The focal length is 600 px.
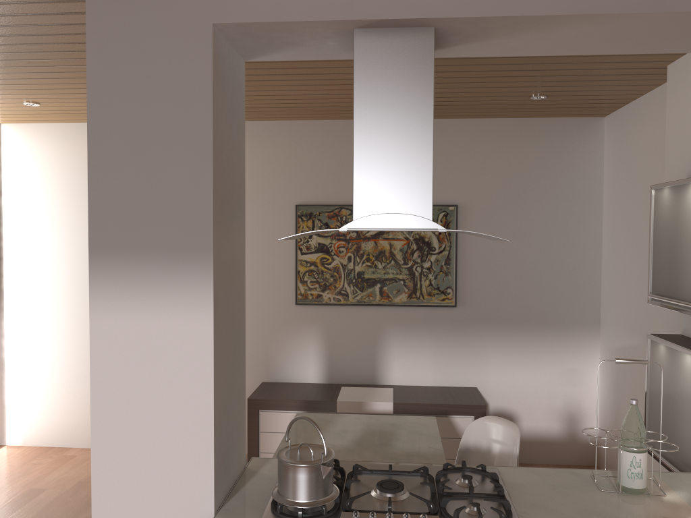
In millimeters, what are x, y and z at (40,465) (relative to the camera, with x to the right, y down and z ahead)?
(-2351, 1596, 4618)

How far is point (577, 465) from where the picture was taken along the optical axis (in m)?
4.68

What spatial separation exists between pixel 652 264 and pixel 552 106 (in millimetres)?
1648

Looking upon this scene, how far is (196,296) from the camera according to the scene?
1855mm

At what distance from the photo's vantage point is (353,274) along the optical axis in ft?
15.6

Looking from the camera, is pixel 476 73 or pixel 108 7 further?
pixel 476 73

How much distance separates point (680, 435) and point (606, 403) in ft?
6.18

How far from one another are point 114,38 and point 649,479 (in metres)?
2.37

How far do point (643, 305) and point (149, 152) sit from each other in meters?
3.26

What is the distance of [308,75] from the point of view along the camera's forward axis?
3.43 meters

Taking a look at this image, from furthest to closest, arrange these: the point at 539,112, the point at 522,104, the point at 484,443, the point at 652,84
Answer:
the point at 539,112 > the point at 522,104 > the point at 652,84 > the point at 484,443

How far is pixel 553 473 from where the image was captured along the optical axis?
223cm

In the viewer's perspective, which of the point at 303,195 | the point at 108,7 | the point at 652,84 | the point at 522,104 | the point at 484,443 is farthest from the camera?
the point at 303,195

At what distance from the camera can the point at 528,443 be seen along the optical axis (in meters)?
4.70

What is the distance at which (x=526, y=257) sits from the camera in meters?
4.65

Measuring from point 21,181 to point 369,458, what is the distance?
3.88m

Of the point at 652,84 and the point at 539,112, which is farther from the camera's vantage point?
the point at 539,112

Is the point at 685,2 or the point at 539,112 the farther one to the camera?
the point at 539,112

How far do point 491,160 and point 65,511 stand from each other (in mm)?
3870

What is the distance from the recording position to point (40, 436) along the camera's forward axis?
503cm

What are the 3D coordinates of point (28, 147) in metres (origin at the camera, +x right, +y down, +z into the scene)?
(-2.62, -0.92, 4.94)

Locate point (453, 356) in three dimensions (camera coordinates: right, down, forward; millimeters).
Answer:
(850, 770, 4726)

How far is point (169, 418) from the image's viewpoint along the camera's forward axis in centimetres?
188
